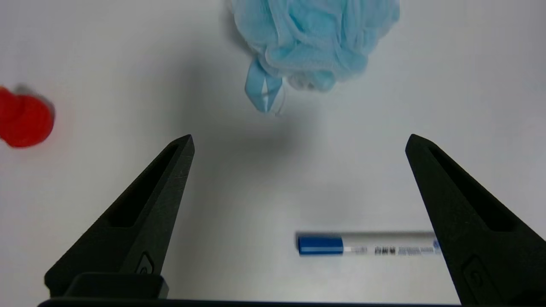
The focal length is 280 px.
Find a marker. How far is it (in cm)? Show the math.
Position in the image: (378, 244)
Edge pixels: (369, 232), (369, 255)
Apparent size = 255 − 232 = 23 px
Actual size ≈ 2.2 cm
Distance from the camera = focal length × actual size ÷ apparent size = 280 × 2.2 ÷ 23 = 26.8 cm
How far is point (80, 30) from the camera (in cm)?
29.1
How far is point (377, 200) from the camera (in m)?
0.276
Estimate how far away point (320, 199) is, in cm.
27.3
